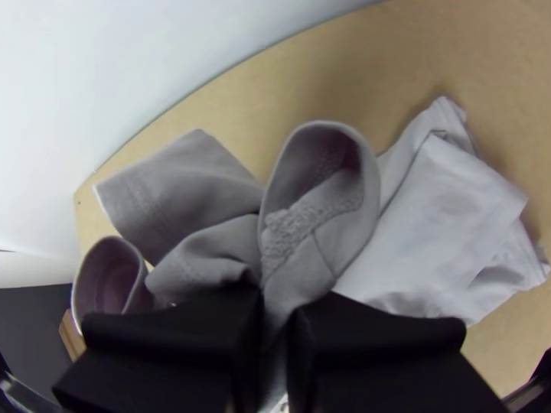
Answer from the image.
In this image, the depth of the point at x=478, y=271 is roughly 19.3 cm.
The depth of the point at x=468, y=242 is 20.1 cm.
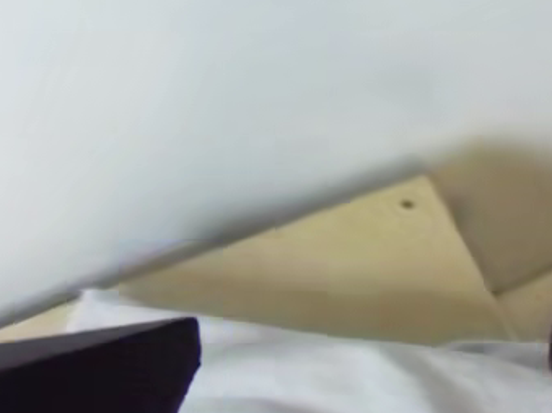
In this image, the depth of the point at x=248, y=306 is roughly 35.6 cm.
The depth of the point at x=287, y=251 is 37.2 cm.
